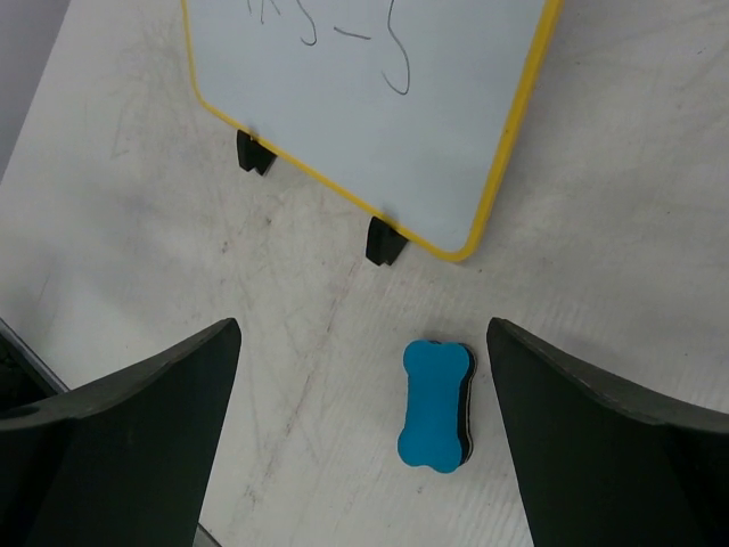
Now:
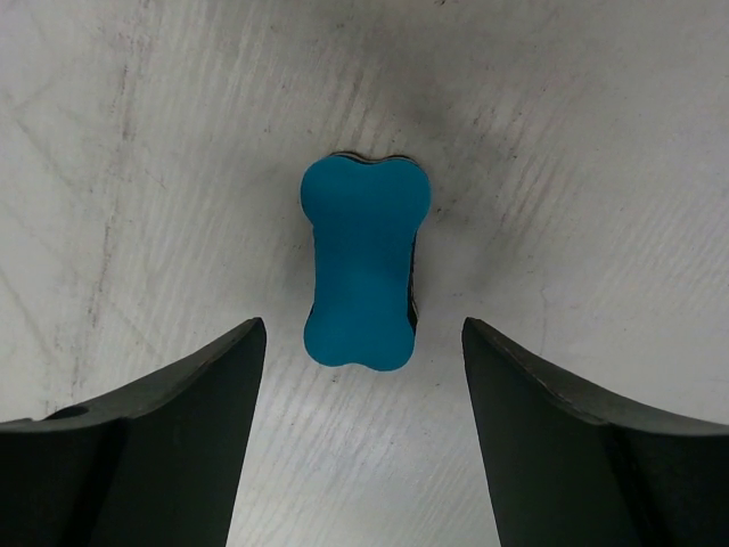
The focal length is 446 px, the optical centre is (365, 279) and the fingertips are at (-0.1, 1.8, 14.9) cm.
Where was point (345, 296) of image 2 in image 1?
[422, 419]
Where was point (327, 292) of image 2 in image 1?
[412, 416]
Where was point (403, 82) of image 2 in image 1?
[463, 307]
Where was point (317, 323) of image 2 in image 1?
[405, 437]
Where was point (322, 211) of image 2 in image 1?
[413, 367]
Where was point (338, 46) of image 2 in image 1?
[431, 290]
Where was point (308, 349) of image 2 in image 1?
[399, 454]
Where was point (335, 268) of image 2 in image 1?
[417, 400]
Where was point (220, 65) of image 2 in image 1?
[376, 298]
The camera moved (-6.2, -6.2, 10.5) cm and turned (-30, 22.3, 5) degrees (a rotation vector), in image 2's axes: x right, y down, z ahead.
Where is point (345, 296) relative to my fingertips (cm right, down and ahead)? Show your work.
Same point in image 1: (422, 419)
Lens distortion: small
With the camera's turn undone = (422, 419) rotated by (30, -22.3, -5) degrees = (244, 180)
Parallax in y = 180 - 296 = -116 px
Pixels from centre = 180 - 279 = -99 px
Depth = (focal length * move down - pixels from centre * move ahead) / parallax = (446 * (-6.2) - (-99) * 10.5) / (-116) = (-2765.2 - (-1039.5)) / (-116) = -1725.7 / (-116) = 14.9 cm
Right of the camera = (x - centre x) * depth / focal length = (345 - 365) * 14.9 / 446 = -0.7 cm
Down from the camera = (y - centre y) * depth / focal length = (296 - 279) * 14.9 / 446 = 0.6 cm
From the fingertips = (right, down, depth) - fingertips = (-0.7, 0.6, 14.9) - (-0.1, 1.8, 14.9) = (-0.6, -1.2, 0.0) cm
Between the fingers? maybe
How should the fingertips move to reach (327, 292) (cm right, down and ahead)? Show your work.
Same point in image 1: (412, 416)
Lens distortion: small
With the camera's turn undone = (412, 416) rotated by (30, -22.3, -5) degrees = (233, 178)
Parallax in y = 178 - 292 = -114 px
Pixels from centre = 178 - 279 = -101 px
Depth = (focal length * move down - pixels from centre * move ahead) / parallax = (446 * (-6.2) - (-101) * 10.5) / (-114) = (-2765.2 - (-1060.5)) / (-114) = -1704.7 / (-114) = 15.0 cm
Right of the camera = (x - centre x) * depth / focal length = (327 - 365) * 15.0 / 446 = -1.3 cm
Down from the camera = (y - centre y) * depth / focal length = (292 - 279) * 15.0 / 446 = 0.4 cm
From the fingertips = (right, down, depth) - fingertips = (-1.3, 0.4, 15.0) - (-0.1, 1.8, 14.9) = (-1.2, -1.4, 0.1) cm
Between the fingers? maybe
